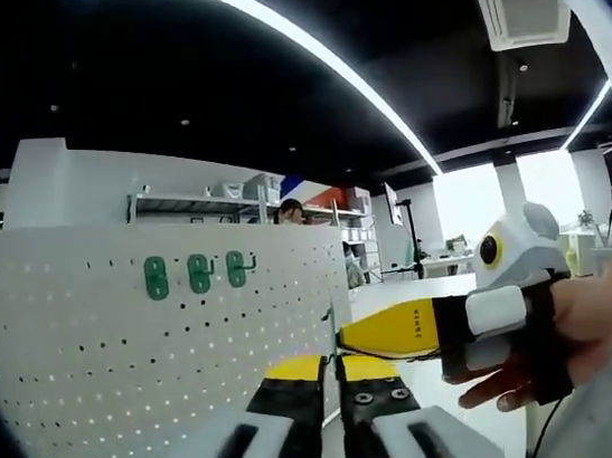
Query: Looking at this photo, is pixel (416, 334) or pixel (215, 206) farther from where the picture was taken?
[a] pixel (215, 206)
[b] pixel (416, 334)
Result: [a]
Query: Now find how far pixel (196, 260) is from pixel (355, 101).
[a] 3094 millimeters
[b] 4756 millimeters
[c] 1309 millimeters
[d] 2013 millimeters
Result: [a]
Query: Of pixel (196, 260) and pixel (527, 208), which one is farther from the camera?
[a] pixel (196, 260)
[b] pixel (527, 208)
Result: [a]
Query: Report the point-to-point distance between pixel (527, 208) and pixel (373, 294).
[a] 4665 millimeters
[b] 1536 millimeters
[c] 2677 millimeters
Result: [b]
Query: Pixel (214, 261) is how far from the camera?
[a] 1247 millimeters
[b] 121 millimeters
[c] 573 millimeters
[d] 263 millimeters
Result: [d]
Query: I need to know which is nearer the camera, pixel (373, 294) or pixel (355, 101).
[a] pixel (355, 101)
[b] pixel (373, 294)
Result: [b]
